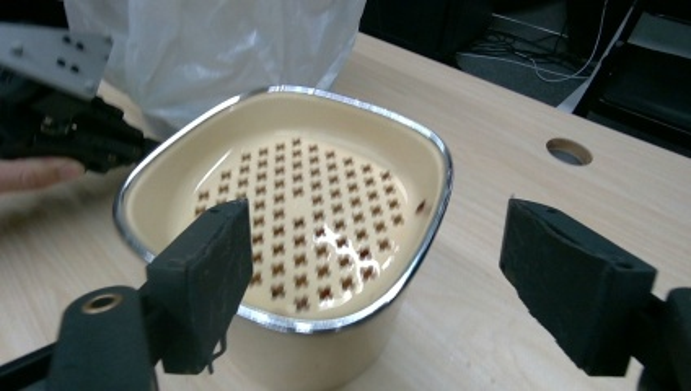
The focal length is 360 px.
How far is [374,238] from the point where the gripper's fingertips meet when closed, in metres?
0.07

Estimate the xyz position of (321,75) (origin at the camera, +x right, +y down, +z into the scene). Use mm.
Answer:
(-20, -104, 309)

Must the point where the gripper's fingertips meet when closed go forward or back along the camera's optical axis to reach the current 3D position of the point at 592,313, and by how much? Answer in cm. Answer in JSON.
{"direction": "back", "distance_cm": 4.5}

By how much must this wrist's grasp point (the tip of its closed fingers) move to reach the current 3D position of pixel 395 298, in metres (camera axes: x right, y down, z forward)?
(0.010, 0.032, 0.018)

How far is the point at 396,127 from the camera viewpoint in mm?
209

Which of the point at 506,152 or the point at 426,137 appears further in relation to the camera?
the point at 506,152

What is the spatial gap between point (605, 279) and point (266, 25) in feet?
0.82

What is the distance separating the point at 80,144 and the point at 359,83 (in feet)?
1.09

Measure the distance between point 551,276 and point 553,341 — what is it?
21.9 cm

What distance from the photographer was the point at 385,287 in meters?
0.14

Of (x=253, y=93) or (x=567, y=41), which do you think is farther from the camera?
(x=567, y=41)

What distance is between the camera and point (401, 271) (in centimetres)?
14.0

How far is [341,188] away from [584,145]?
0.36 m

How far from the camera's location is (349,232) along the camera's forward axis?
0.18 meters

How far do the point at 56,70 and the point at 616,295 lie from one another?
28.2 cm

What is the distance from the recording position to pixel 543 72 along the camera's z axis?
181.5 cm

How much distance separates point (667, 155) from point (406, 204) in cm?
40.2

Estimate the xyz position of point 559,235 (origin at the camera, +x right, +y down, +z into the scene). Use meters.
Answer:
(0.047, 0.009, 0.077)

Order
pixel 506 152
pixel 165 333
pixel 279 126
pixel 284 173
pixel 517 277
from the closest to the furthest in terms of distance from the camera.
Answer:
pixel 165 333 < pixel 517 277 < pixel 284 173 < pixel 279 126 < pixel 506 152

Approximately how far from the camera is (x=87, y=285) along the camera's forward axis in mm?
265

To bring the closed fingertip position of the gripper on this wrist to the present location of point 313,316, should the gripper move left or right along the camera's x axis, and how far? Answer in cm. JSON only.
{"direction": "left", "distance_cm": 2.2}

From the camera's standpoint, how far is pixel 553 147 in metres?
0.42

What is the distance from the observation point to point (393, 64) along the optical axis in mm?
530

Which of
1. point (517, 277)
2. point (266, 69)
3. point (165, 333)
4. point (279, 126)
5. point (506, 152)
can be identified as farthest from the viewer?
point (506, 152)

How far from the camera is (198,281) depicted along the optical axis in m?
0.07

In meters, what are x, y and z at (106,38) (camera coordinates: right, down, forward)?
(-0.167, -0.110, 0.247)
